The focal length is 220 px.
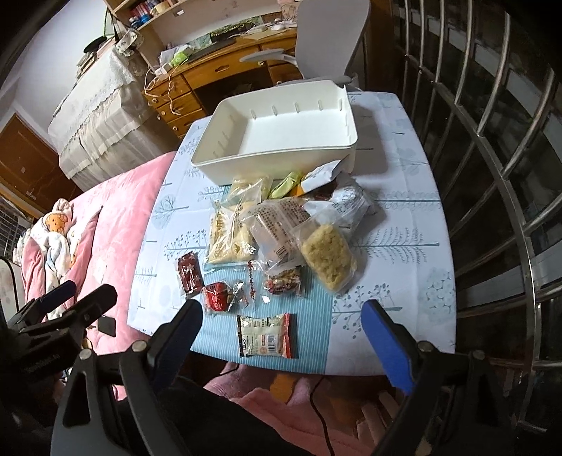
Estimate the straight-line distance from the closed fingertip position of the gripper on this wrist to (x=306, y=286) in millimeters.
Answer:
203

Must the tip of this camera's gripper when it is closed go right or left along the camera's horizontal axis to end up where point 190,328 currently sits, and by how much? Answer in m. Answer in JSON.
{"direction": "left", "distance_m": 0.048}

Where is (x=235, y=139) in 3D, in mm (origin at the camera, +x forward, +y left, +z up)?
(505, 121, 263)

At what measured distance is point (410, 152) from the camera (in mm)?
370

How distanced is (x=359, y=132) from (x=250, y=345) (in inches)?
18.76

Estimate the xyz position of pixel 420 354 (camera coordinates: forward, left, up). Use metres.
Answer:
(0.065, -0.056, -0.046)

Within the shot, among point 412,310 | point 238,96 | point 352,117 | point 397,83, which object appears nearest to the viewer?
point 412,310

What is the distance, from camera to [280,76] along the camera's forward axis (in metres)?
0.96

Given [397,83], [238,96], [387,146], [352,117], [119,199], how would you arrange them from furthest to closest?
[119,199] > [397,83] > [238,96] > [387,146] > [352,117]

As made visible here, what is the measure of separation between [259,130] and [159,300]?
0.47m

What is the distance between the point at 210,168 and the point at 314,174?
0.20 m

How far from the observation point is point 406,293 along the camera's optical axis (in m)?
0.28

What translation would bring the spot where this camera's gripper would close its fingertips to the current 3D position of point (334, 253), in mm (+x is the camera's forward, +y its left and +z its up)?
(155, -69, 19)

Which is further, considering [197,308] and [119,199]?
[119,199]

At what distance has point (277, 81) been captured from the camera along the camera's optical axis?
1.00 metres

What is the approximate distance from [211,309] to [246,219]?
17.0cm

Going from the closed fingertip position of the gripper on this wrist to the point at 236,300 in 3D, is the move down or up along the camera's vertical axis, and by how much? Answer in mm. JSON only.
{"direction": "down", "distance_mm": 58}

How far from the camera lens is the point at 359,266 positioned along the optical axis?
31.7 centimetres

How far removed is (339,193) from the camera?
1.022 feet

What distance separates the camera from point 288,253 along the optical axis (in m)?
0.29

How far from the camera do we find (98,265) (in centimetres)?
69.4

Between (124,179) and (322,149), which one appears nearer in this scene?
(322,149)

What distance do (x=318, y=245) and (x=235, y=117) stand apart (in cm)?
45.2

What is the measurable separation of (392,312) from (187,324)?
0.29 meters

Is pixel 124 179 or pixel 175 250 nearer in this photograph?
pixel 175 250

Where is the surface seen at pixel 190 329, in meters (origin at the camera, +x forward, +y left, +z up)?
(0.096, 0.047, -0.045)

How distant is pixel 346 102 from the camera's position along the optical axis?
14.16 inches
